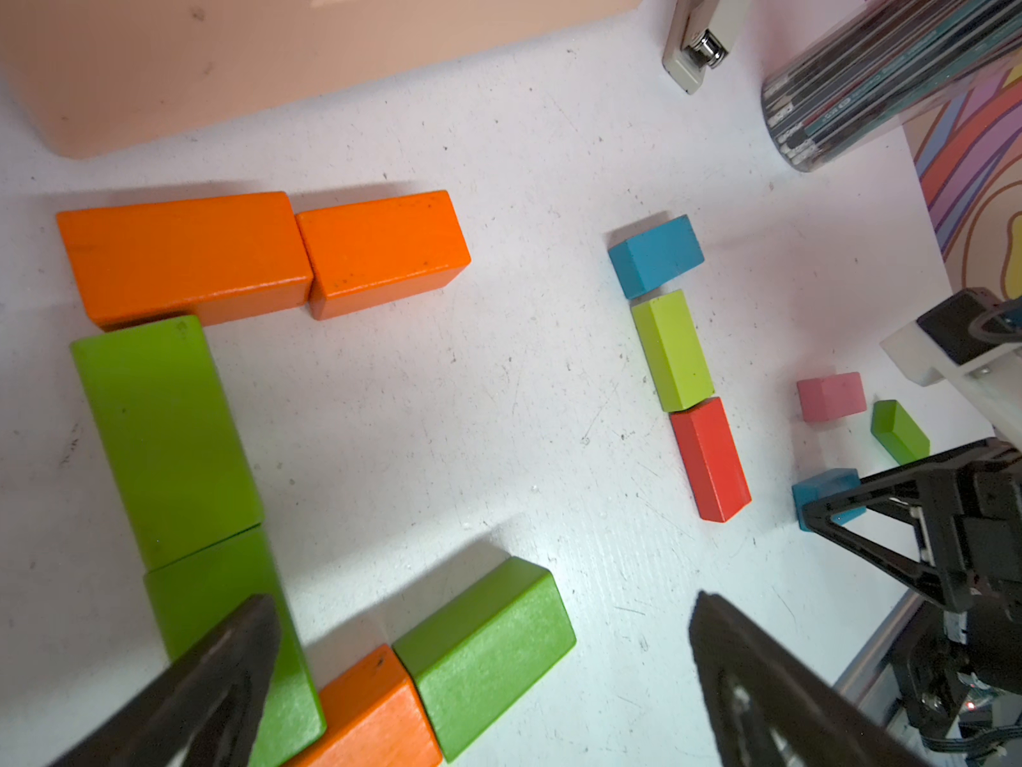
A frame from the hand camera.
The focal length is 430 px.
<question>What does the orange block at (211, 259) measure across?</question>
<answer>I'd estimate 3.0 centimetres.</answer>
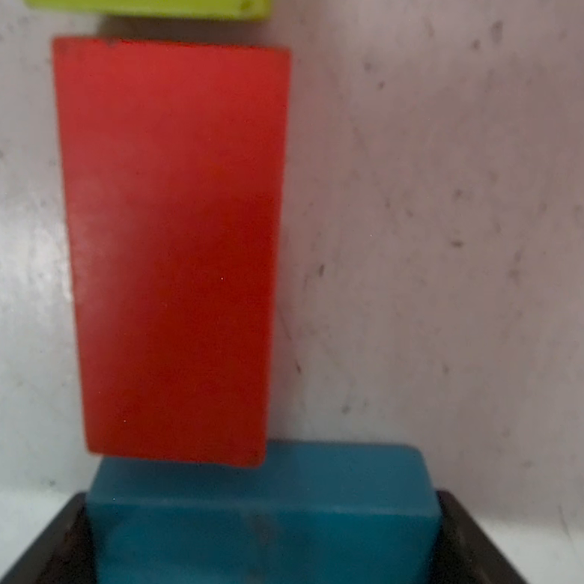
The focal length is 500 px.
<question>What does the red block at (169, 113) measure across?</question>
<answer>I'd estimate 2.9 centimetres.</answer>
